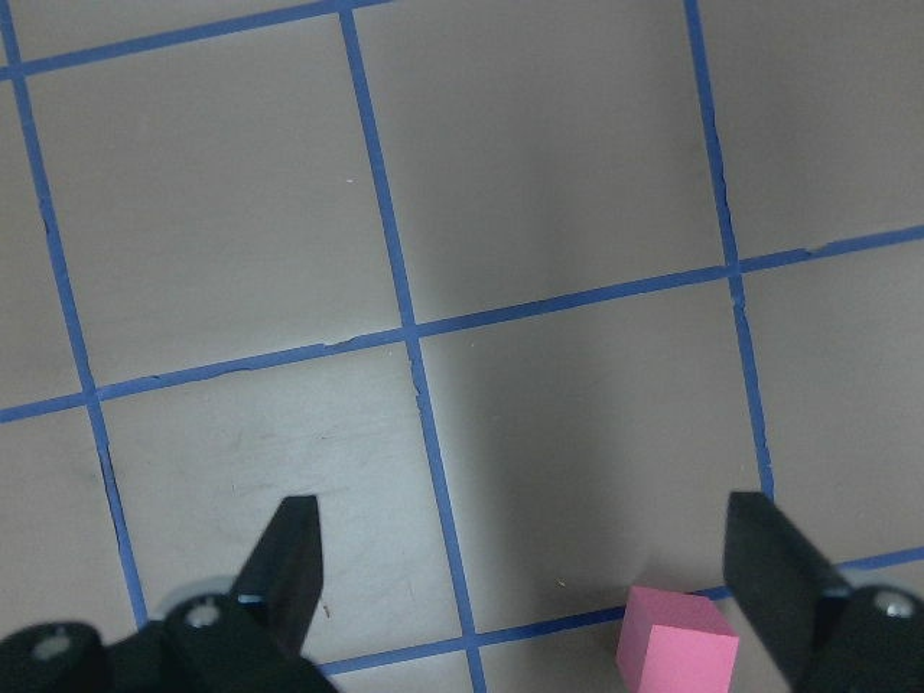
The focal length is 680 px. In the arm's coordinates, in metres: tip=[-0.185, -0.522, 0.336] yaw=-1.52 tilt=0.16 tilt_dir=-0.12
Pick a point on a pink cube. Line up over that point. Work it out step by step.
Pink cube: at (679, 646)
Spot straight below the gripper: (488, 375)
Error right in the image ≈ 0.123 m
Error up in the image ≈ -0.177 m
Image right, in the arm's axes = (cos(yaw), sin(yaw)) = (cos(-1.52), sin(-1.52)) = (0.051, -0.999)
Image up, in the arm's axes = (-sin(yaw), cos(yaw)) = (0.999, 0.051)
Move = error right × image right + error up × image up = 0.123 × (0.051, -0.999) + (-0.177) × (0.999, 0.051) = (-0.171, -0.132) m
Goal = tip + move = (-0.185, -0.522) + (-0.171, -0.132) = (-0.356, -0.654) m
Length of the move = √((-0.171)² + (-0.132)²) = 0.216 m
Lined up already (within 0.02 m)? 0.216 ≥ 0.02, so no
